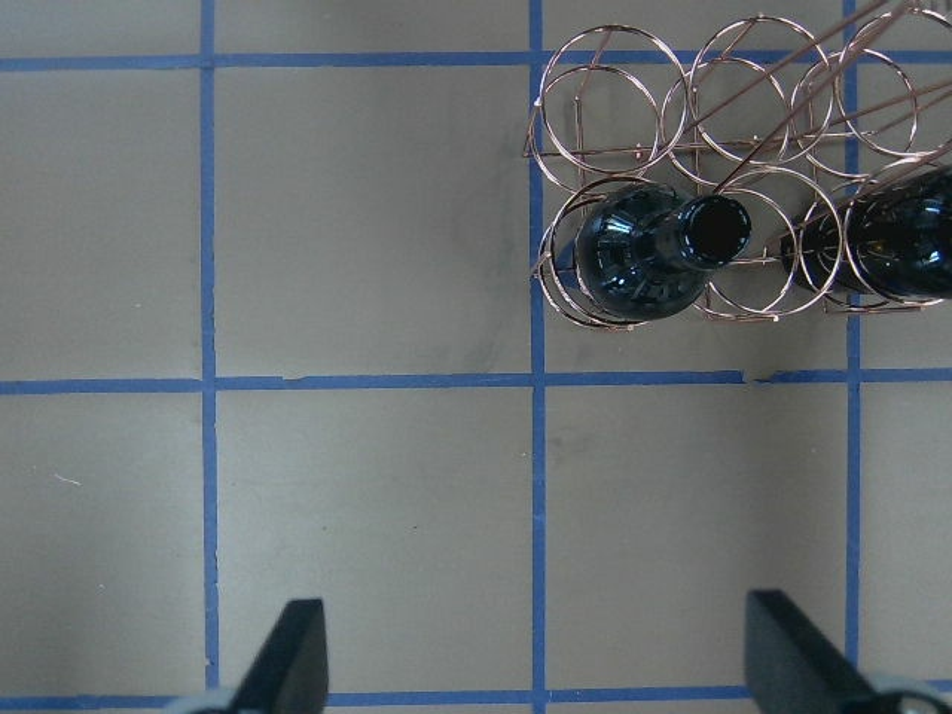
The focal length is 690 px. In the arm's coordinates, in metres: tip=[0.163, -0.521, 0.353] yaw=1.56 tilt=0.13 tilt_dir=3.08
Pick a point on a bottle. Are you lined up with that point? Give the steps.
Bottle: at (649, 244)
Where the gripper would land: (494, 453)
Gap right in the picture: about 0.067 m
Gap up in the picture: about 0.115 m
Picture right, in the arm's axes = (cos(yaw), sin(yaw)) = (cos(1.56), sin(1.56)) = (0.011, 1.000)
Picture up, in the arm's axes = (-sin(yaw), cos(yaw)) = (-1.000, 0.011)
Move = gap right * picture right + gap up * picture up = 0.067 * (0.011, 1.000) + 0.115 * (-1.000, 0.011) = (-0.114, 0.068) m
Goal = tip + move = (0.163, -0.521) + (-0.114, 0.068) = (0.049, -0.453) m
Distance to move = sqrt((-0.114)^2 + 0.068^2) = 0.133 m
Lined up (within 0.02 m)? 0.133 >= 0.02, so no
